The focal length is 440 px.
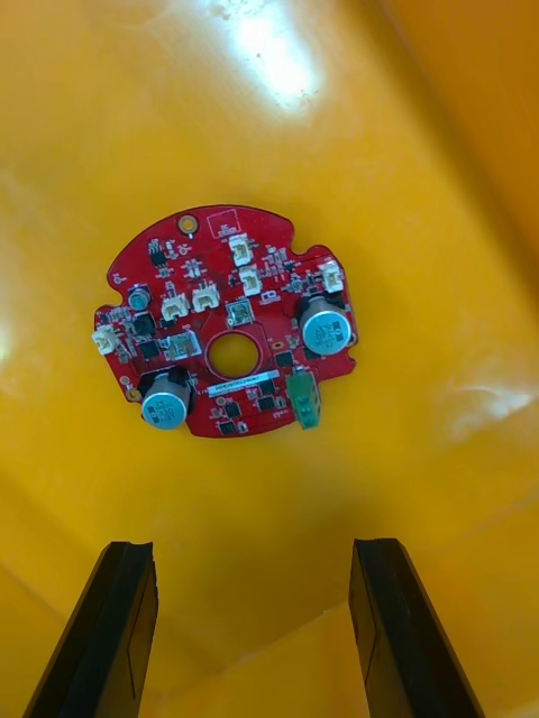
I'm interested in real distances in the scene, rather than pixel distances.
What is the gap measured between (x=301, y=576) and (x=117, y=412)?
0.114 metres

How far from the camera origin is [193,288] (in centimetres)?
15.1

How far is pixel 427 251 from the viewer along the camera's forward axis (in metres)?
0.158

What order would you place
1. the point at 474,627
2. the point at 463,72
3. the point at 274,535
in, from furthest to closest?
the point at 274,535 > the point at 474,627 > the point at 463,72

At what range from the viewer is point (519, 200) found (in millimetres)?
149

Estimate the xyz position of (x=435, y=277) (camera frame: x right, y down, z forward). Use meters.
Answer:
(0.065, -0.026, 0.161)

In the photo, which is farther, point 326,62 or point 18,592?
point 18,592

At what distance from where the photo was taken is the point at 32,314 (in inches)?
6.63

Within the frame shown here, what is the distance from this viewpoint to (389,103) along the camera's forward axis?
0.473 ft

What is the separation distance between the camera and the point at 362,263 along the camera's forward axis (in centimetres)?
16.0

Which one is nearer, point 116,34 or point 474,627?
point 116,34

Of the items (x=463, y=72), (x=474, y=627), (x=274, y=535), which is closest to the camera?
(x=463, y=72)

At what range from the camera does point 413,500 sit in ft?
0.623

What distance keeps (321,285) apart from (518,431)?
105 millimetres

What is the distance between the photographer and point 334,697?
17.9 centimetres

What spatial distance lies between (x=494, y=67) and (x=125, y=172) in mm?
118

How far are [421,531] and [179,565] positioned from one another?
11.1 centimetres

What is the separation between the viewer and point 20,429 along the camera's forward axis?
184 millimetres

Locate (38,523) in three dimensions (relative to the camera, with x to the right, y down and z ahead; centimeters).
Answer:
(-10.0, 8.0, 19.8)

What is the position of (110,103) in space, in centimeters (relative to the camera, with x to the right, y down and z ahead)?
(-4.9, -8.2, 14.6)

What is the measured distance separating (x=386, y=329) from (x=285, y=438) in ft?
0.196

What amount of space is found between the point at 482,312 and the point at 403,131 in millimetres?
71

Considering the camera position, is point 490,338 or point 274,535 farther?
point 274,535
